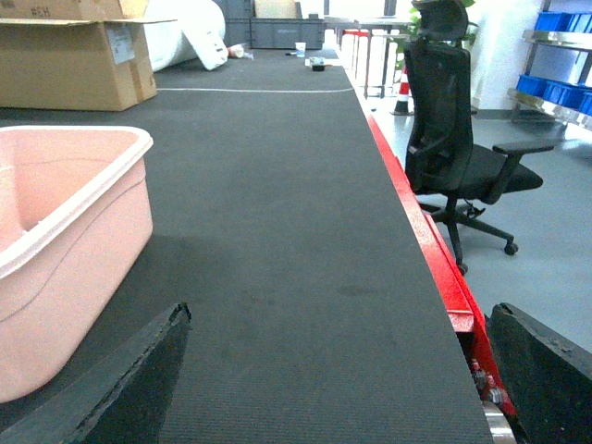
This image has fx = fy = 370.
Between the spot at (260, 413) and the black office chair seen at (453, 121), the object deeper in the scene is the black office chair seen at (453, 121).
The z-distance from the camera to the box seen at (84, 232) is 0.343m.
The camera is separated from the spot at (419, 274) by 0.464m.
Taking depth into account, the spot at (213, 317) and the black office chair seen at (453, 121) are 1.432m apart.
